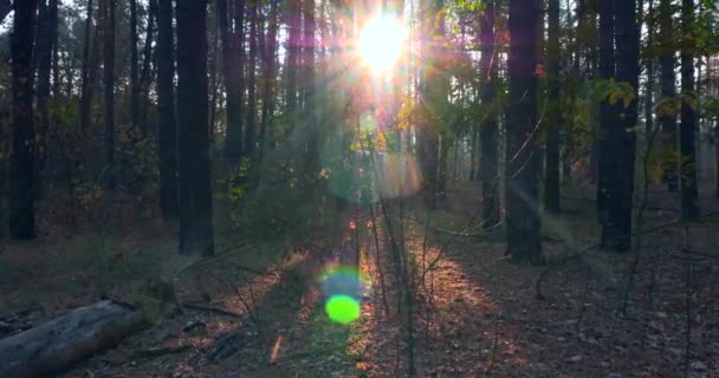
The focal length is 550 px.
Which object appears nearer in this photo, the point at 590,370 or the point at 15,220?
the point at 590,370

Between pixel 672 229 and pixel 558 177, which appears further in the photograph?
pixel 558 177

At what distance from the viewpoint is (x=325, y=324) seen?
18.6ft

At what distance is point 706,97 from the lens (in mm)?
8867

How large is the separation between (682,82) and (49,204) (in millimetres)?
15937

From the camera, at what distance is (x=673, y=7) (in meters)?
8.83

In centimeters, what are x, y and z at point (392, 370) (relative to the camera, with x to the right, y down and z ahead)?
(27, 152, 461)

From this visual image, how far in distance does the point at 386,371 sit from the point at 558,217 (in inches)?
435

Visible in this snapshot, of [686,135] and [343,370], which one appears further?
[686,135]

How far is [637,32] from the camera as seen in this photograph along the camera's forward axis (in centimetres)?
830

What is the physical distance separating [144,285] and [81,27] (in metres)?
29.3

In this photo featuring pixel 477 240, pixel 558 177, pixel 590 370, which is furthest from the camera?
pixel 558 177

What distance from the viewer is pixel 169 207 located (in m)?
12.9

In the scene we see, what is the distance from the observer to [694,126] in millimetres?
13555

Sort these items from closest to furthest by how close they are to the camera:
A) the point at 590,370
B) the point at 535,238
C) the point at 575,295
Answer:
1. the point at 590,370
2. the point at 575,295
3. the point at 535,238

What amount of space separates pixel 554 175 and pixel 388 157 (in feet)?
35.3

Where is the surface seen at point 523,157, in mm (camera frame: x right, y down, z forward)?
(2302, -440, 7707)

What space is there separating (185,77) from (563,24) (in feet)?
32.3

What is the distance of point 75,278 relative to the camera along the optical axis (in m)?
7.66

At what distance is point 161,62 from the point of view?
1296cm

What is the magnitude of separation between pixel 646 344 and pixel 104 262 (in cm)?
700

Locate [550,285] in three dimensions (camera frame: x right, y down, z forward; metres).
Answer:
(2.36, 1.19, 6.79)

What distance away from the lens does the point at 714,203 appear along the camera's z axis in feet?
58.1
